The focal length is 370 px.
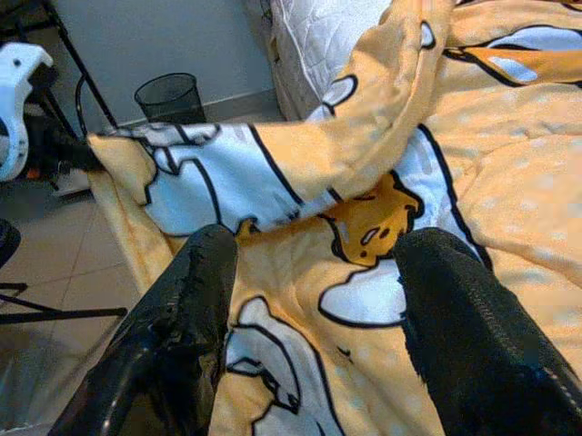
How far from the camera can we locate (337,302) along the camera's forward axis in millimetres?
338

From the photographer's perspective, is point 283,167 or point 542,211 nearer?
point 542,211

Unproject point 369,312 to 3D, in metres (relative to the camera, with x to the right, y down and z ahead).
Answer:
(0.066, 0.081, 0.307)

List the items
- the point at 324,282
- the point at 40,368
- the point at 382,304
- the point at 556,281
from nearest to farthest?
the point at 556,281 < the point at 382,304 < the point at 324,282 < the point at 40,368

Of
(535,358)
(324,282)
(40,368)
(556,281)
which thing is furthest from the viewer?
(40,368)

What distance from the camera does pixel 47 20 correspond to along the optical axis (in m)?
1.08

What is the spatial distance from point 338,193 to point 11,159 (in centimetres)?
29.1

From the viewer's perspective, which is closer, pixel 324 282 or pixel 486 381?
pixel 486 381

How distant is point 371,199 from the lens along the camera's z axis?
0.39m

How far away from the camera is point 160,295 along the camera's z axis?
69mm

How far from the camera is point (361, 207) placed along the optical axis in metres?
0.40

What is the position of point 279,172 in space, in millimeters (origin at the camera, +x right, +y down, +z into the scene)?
(-11, -44, 373)

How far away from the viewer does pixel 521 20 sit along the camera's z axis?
431 millimetres

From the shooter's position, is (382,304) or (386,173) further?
(386,173)

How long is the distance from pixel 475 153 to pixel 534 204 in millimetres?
78

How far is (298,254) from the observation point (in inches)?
16.32

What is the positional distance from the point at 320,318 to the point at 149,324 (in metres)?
0.30

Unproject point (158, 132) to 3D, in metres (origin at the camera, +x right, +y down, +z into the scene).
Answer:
(-0.148, -0.094, 0.410)

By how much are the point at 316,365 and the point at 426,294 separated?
0.30 m

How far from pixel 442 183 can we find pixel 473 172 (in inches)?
1.06

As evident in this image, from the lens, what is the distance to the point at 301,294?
15.16 inches

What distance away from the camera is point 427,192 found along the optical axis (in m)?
0.34

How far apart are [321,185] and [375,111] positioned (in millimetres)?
93
